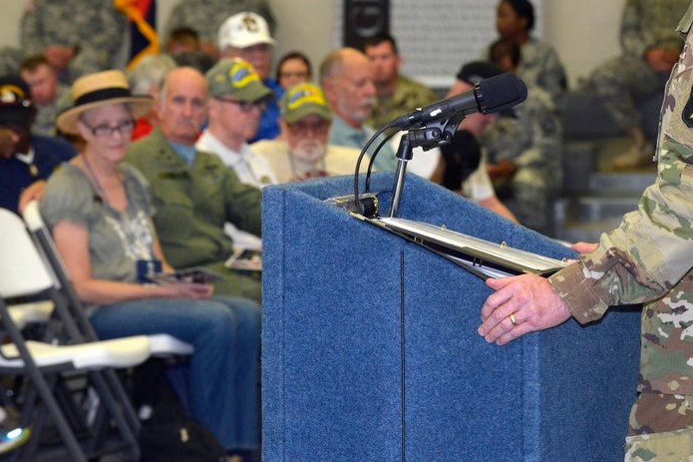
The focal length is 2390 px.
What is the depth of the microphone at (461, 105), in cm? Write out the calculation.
Opposite edges: (402, 130), (523, 82)
Actual size parallel to the image plane ≈ 18.3 cm
Apparent size = √((523 - 402)² + (130 - 82)²) = 130 px
Depth = focal length · actual size / apparent size = 2390 · 18.3 / 130 = 336.4 cm
